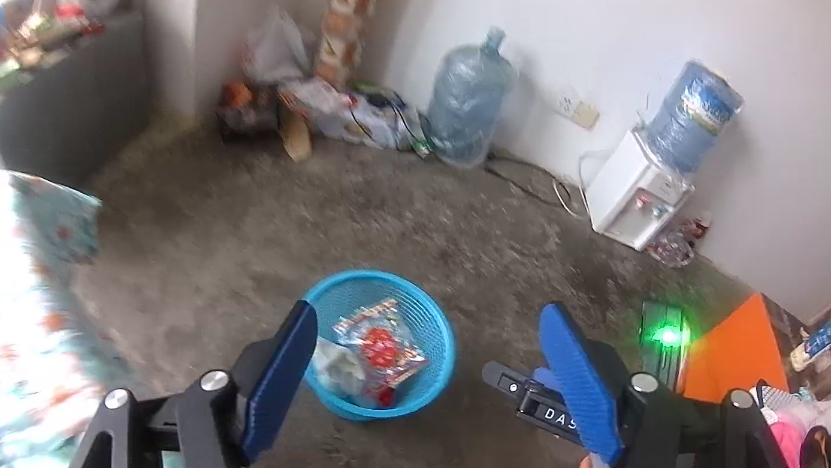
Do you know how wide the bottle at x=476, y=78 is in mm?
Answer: 242 mm
